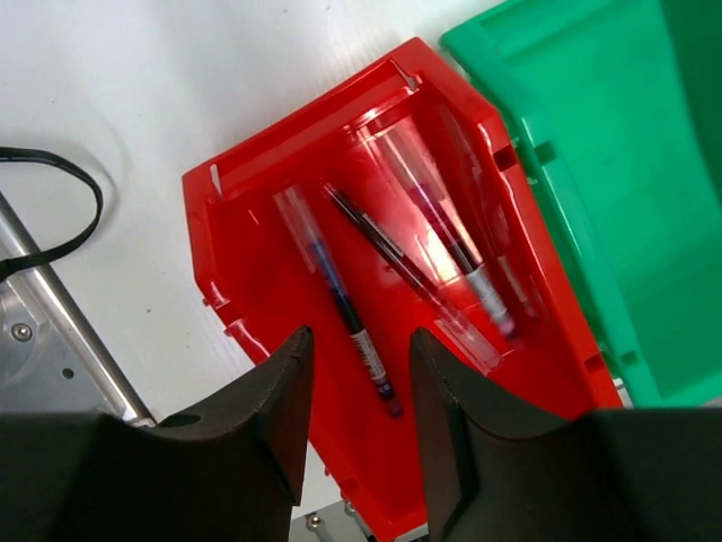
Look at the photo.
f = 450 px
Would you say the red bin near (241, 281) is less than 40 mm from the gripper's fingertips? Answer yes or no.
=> No.
